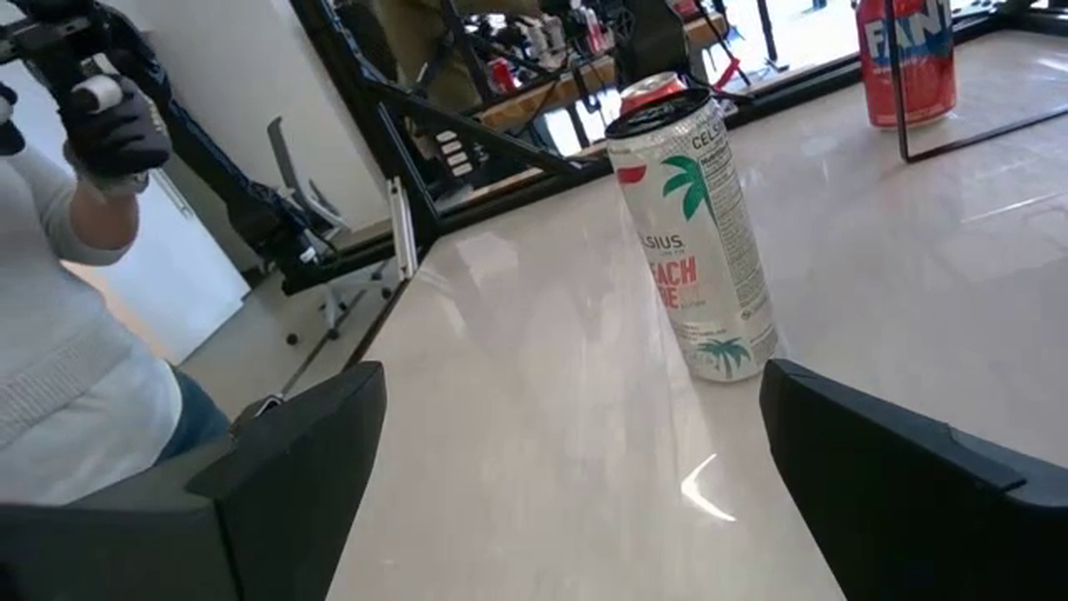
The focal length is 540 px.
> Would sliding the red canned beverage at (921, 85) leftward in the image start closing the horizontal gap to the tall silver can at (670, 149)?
yes
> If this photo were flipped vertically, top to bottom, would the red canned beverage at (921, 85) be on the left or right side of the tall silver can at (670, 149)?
right
